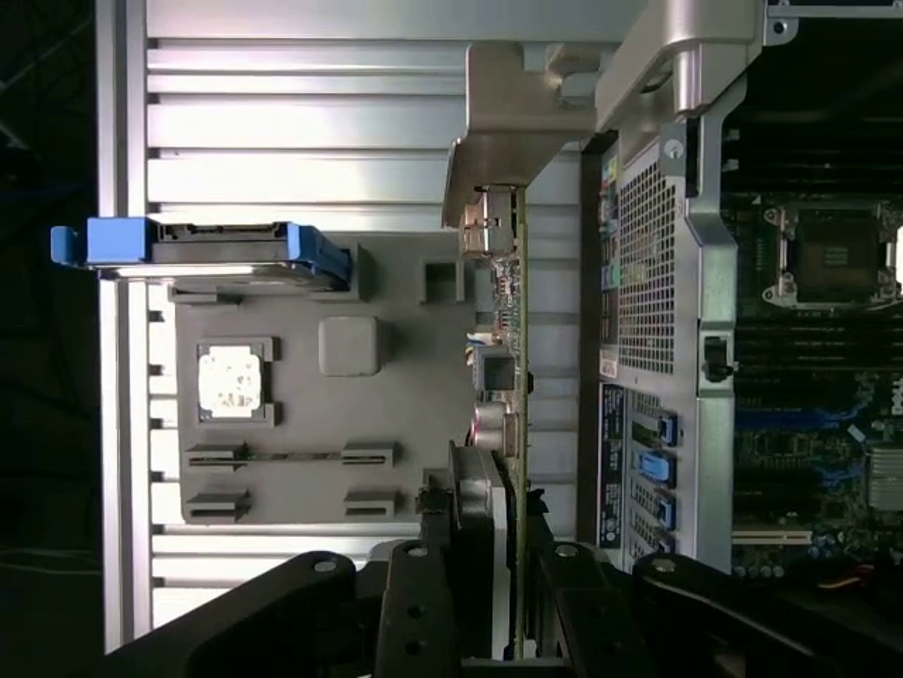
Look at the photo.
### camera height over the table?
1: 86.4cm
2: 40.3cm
2: 40.3cm

